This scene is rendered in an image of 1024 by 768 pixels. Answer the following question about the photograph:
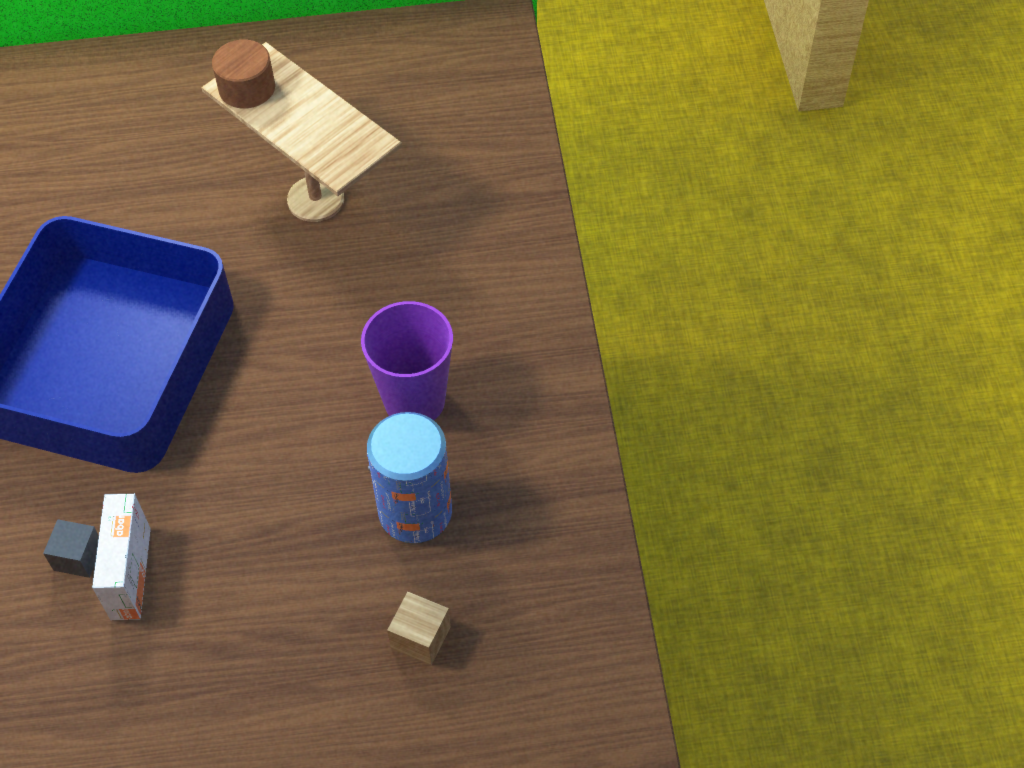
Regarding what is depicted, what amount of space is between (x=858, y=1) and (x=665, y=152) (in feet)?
1.315

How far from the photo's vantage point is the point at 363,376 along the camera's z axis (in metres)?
1.465

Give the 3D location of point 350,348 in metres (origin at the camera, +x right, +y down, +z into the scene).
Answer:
(-0.155, -0.034, 1.482)

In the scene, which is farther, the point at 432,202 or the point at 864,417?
the point at 864,417

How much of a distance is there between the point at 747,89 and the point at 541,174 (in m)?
1.226

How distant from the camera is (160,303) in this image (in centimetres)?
151.0

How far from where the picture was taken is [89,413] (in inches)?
56.79

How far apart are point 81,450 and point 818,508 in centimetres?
121.4

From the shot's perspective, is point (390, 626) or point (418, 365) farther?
point (418, 365)

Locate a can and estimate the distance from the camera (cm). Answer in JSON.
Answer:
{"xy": [410, 476], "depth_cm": 126.8}

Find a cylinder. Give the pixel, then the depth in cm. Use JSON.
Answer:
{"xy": [243, 73], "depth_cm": 144.8}

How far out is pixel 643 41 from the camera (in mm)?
2787

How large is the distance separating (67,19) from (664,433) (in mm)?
1073

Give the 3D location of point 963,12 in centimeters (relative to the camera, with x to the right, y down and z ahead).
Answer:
(82.4, -67.8, 281.7)

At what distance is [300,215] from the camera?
5.126ft

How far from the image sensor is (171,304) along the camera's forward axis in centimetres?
150.9

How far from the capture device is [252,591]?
134.5 centimetres

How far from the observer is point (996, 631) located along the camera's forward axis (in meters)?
2.160

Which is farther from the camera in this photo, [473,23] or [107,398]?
[473,23]
